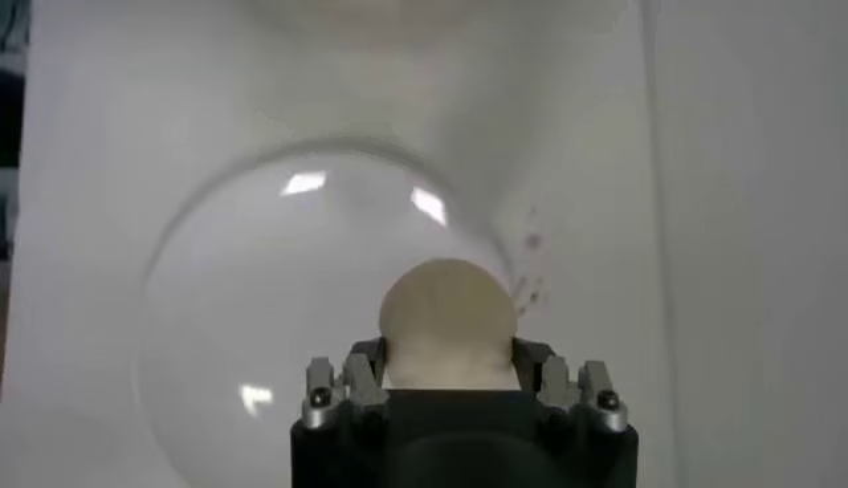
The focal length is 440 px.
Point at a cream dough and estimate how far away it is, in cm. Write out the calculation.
Location: (448, 310)
Opposite edges: (380, 324), (516, 324)
Size in pixels = 516 - 380 = 136 px
Actual size: about 7.0 cm
Depth = focal length * actual size / size in pixels = 440 * 7.0 / 136 = 22.6 cm
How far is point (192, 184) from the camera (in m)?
0.376
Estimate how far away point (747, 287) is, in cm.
36.5
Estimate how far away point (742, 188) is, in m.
0.368
